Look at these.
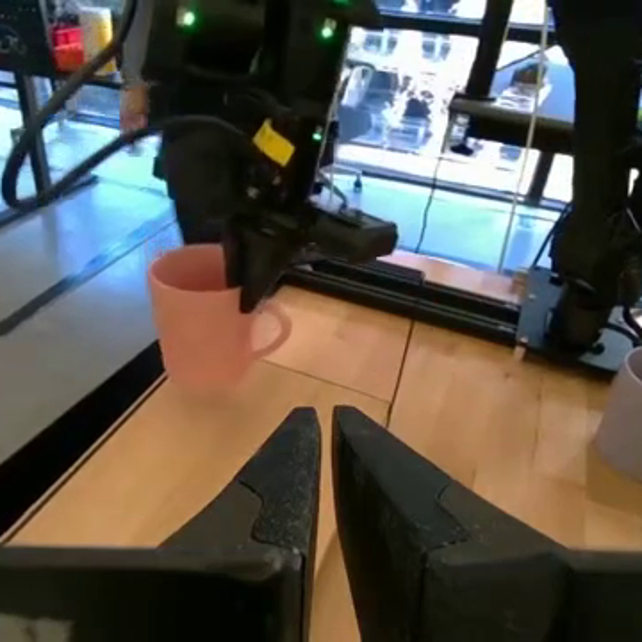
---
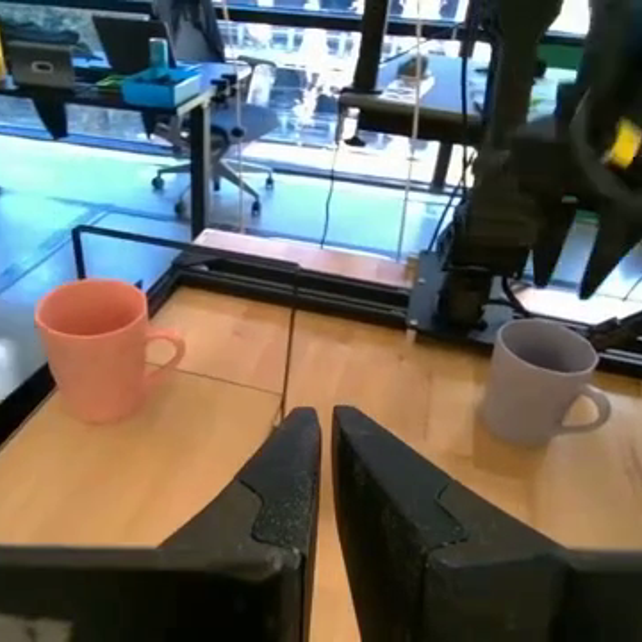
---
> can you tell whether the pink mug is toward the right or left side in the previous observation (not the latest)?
left
